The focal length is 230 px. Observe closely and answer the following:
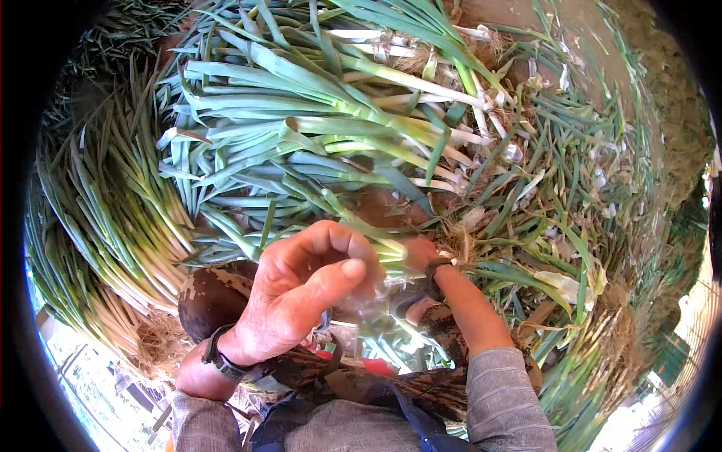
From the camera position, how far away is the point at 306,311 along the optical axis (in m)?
0.14

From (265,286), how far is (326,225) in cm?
6.1

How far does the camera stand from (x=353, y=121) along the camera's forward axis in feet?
1.45

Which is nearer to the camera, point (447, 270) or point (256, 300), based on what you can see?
point (256, 300)

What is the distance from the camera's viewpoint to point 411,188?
0.62m

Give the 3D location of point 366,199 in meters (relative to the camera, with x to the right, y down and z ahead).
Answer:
(-0.032, -0.089, 0.664)

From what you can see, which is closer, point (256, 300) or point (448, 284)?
point (256, 300)

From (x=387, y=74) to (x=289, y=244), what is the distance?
43.3 cm

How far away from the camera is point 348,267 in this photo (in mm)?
152

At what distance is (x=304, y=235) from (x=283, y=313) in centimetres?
5.6

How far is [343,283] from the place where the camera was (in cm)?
14.7

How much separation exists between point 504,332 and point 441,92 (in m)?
0.51

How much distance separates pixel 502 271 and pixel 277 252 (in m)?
0.72

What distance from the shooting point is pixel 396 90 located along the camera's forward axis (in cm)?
51.6

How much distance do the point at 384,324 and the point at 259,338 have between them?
671mm

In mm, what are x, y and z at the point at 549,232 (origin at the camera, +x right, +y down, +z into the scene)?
(662, 9, 709)

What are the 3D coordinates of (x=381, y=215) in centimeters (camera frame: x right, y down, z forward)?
(1.2, -4.1, 65.7)

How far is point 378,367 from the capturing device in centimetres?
50.6

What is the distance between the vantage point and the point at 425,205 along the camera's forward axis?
2.198 feet

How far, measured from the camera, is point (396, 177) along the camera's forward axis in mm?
597
